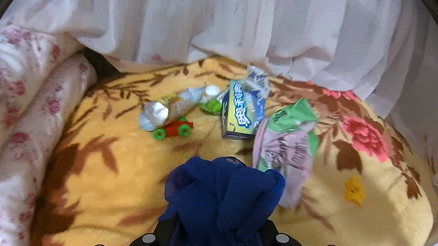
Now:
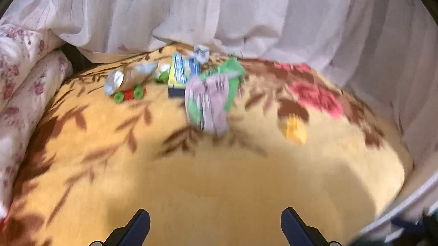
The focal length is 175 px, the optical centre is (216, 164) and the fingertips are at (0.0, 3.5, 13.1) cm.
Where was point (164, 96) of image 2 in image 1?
[217, 135]
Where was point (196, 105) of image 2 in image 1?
[267, 165]
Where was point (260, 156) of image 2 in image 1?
[328, 229]
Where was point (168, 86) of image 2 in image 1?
[226, 126]
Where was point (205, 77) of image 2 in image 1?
[279, 128]
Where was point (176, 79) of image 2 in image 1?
[237, 121]
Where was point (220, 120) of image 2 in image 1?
[296, 194]
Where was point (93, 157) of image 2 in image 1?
[133, 221]
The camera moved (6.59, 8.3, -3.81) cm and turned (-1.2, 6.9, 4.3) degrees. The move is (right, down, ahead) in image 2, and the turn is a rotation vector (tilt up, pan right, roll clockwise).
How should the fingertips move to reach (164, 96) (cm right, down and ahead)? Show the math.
Same point in image 1: (217, 135)
Lens distortion: too large to triangulate
Depth ~ 31.4 cm
Right of the camera ~ -10.2 cm
Down from the camera ~ -13.3 cm
Offset = (right, down, depth) - fingertips = (-10.2, -13.3, 31.4) - (0.0, 3.5, 13.1) = (-10.2, -16.8, 18.3) cm
Between the fingers? no
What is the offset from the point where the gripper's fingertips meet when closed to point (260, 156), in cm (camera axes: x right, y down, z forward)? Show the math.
Same point in image 1: (328, 229)
Lens distortion: too large to triangulate
Depth ~ 23.4 cm
Right of the camera ~ 6.1 cm
Down from the camera ~ -1.1 cm
Offset = (right, down, depth) - fingertips = (6.1, -1.1, 23.4) - (0.0, 3.5, 13.1) = (6.1, -4.6, 10.3) cm
Between the fingers? no
